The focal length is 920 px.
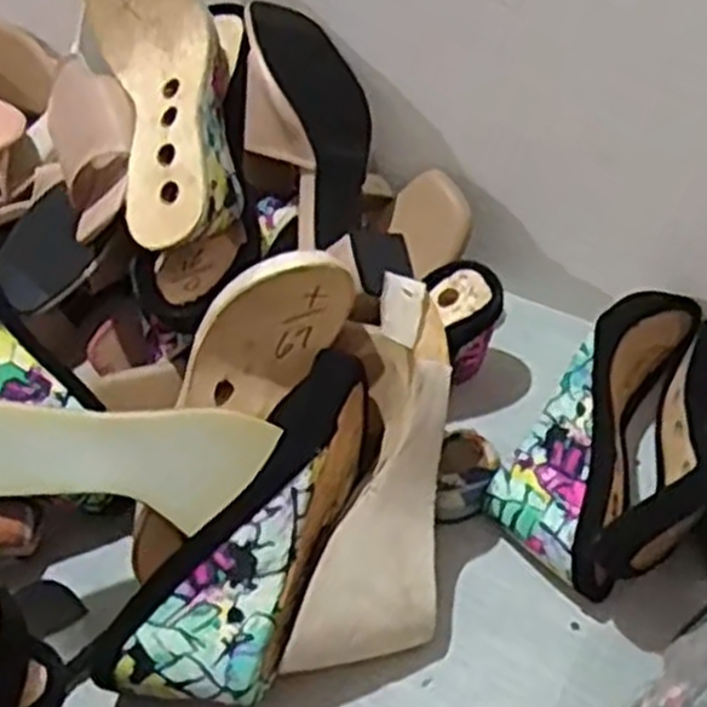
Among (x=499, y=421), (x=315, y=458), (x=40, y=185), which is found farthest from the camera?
(x=40, y=185)

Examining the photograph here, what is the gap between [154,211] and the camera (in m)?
0.589

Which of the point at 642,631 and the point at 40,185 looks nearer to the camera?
the point at 642,631

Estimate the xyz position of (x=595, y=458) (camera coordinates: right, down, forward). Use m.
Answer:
(0.151, 0.066, 0.572)

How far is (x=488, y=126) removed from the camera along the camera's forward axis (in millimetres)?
635

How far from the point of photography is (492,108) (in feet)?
2.053

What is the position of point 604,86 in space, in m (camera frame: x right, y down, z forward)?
(0.165, -0.175, 0.596)

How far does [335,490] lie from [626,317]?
23.4 centimetres

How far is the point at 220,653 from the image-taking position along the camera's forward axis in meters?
0.505

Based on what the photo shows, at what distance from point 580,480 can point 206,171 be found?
303mm

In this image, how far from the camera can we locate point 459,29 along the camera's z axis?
0.609 metres

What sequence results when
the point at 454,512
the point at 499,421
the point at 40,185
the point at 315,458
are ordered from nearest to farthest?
the point at 315,458 → the point at 454,512 → the point at 499,421 → the point at 40,185

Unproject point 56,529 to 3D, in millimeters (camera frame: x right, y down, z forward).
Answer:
(-193, 115, 609)

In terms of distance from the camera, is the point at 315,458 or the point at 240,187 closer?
the point at 315,458

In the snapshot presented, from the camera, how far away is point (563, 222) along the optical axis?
0.656 metres

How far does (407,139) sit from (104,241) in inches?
9.71

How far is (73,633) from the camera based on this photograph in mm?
557

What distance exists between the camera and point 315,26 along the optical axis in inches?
26.35

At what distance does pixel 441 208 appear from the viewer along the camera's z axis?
693mm

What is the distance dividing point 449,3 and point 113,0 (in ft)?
0.756

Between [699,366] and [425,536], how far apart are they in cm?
22.8

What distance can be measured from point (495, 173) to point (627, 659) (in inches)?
13.16

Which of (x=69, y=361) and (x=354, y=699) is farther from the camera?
(x=69, y=361)
